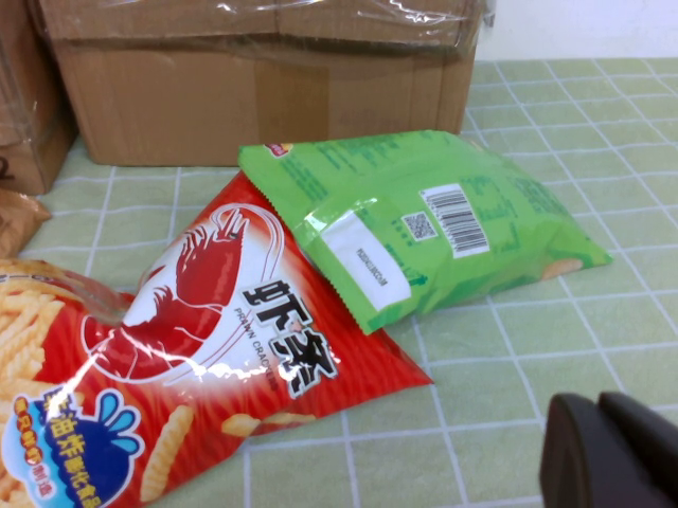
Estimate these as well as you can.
Q1. What depth does the camera see the surface at [357, 334] at?
(A) 5.9 in
(B) 11.8 in
(C) 23.5 in
(D) 47.0 in
A1. B

Q2. How far does the camera sit from the surface at [23, 262]?
(A) 17.4 in
(B) 11.7 in
A2. B

Q3. I want to know how far the surface at [278, 79] is from the camera.
(A) 17.0 in
(B) 30.5 in
A3. A

Q4. Camera-to-surface at [512, 489] range?
(A) 17.1 in
(B) 11.4 in
(C) 25.6 in
(D) 38.4 in
A4. B

Q5. Depth-wise, which is further back, the surface at [533, 306] or the surface at [440, 219]?
(A) the surface at [440, 219]
(B) the surface at [533, 306]
A5. B

